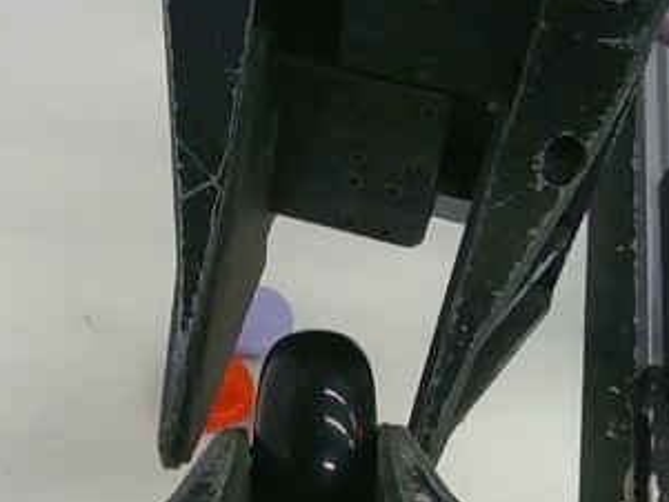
> Find the depth of the black charging case located at (314,469). No need to be exact. Say it as you would aloud.
thirteen centimetres
> which one closer to camera, the point at (123,372) or the point at (138,205)?
the point at (123,372)
> Looking at this photo, what's the depth of the point at (663,149)? No need to be exact. Say it as you would aloud.
sixty-eight centimetres
> Is the point at (132,396) at less than 38 centimetres from the camera? Answer yes or no.
no
